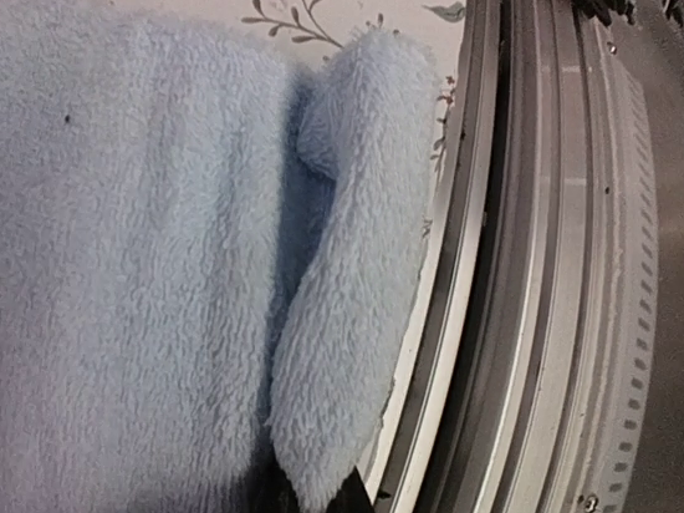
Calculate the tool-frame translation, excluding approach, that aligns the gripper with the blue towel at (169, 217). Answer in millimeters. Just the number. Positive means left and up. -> (+31, +57)
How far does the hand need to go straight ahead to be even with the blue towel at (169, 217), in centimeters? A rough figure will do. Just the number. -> 2
